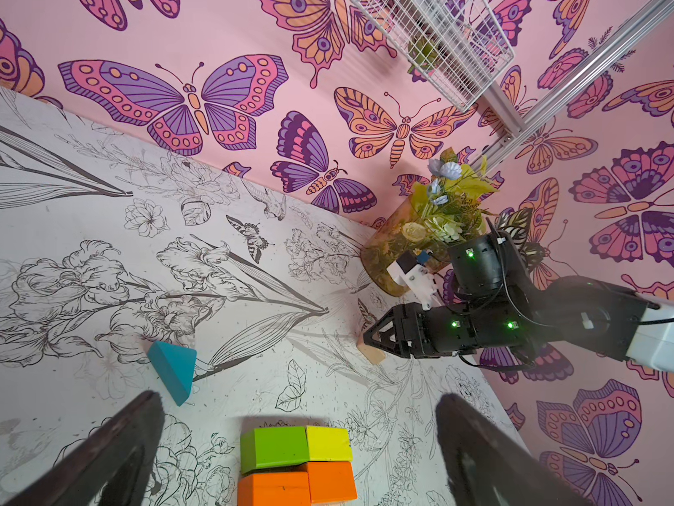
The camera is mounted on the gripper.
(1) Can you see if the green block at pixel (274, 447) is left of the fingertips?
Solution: Yep.
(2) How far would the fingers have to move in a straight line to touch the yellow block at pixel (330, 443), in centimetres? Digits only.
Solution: 26.0
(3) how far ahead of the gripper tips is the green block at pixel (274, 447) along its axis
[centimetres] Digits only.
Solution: 9.9
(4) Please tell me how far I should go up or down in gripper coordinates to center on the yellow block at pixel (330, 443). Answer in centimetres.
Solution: down by 22.7
